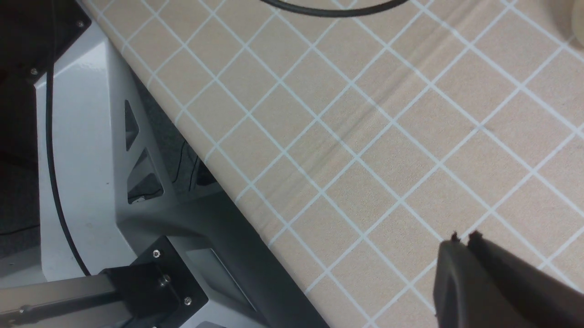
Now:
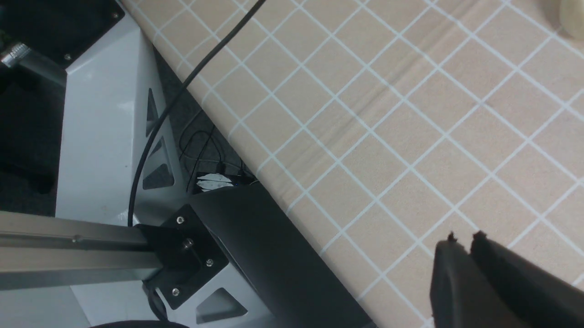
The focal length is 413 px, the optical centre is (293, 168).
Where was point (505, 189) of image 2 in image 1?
[506, 227]
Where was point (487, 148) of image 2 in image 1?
[486, 179]
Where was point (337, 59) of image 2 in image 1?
[319, 75]
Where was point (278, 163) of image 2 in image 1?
[258, 193]
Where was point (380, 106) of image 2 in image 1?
[367, 130]
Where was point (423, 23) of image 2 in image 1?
[414, 32]
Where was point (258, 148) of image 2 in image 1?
[236, 176]
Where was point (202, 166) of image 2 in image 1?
hidden
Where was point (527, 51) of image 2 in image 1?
[533, 65]
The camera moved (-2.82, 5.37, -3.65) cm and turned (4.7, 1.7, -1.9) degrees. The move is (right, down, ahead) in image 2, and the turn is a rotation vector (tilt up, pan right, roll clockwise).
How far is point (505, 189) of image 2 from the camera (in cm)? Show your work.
In image 1: (506, 227)
Lens distortion: small
With the camera's turn undone = (506, 227) rotated by (-4.7, -1.7, 1.9) degrees = (491, 268)
Disparity in y = 268 - 189 = 79 px
Pixels from centre = 268 - 168 = 100 px
Depth = (focal length * move down - pixels from centre * move ahead) / disparity = (413 * 5.37 - 100 * (-3.65)) / 79 = (2217.81 - (-365)) / 79 = 2582.81 / 79 = 32.7 cm
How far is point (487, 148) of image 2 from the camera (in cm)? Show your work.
In image 1: (486, 179)
Lens distortion: small
With the camera's turn undone = (486, 179) rotated by (-4.7, -1.7, 1.9) degrees = (471, 219)
Disparity in y = 219 - 148 = 71 px
Pixels from centre = 219 - 168 = 51 px
Depth = (focal length * move down - pixels from centre * move ahead) / disparity = (413 * 5.37 - 51 * (-3.65)) / 71 = (2217.81 - (-186.15)) / 71 = 2403.96 / 71 = 33.9 cm
